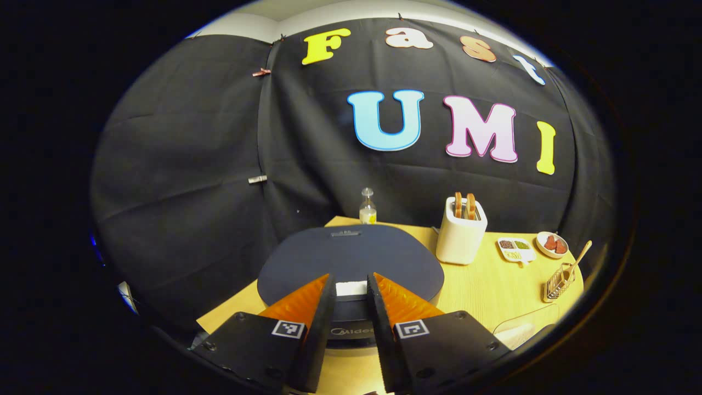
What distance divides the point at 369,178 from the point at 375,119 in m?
0.300

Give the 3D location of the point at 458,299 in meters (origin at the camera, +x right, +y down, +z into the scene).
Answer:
(0.253, 0.266, 0.293)

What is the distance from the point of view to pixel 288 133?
2.695ft

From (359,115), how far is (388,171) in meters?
0.312

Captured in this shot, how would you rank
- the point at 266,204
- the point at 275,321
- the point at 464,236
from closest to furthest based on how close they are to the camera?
the point at 275,321
the point at 464,236
the point at 266,204

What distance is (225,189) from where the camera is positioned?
66.6 centimetres

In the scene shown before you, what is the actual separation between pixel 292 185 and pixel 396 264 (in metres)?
0.810

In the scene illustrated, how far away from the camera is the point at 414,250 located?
0.725 ft

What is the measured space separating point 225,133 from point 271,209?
534 mm

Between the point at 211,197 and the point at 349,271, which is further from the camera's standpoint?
the point at 211,197

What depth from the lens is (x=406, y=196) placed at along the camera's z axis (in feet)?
2.461

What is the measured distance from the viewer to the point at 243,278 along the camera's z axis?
0.723 m

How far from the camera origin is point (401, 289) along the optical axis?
117mm

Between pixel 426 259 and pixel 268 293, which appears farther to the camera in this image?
pixel 426 259

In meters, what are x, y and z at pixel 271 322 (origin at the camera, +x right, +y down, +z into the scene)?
(-0.041, 0.071, 0.062)

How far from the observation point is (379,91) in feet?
2.048

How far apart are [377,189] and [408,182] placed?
0.477 feet

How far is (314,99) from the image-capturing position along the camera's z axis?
722mm

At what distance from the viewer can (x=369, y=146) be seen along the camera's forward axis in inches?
28.65

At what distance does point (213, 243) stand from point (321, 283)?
77.9 cm

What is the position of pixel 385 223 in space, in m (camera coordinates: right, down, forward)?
(0.164, 0.122, 0.824)

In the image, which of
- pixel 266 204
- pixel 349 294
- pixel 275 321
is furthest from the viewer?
pixel 266 204

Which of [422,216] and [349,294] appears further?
[422,216]
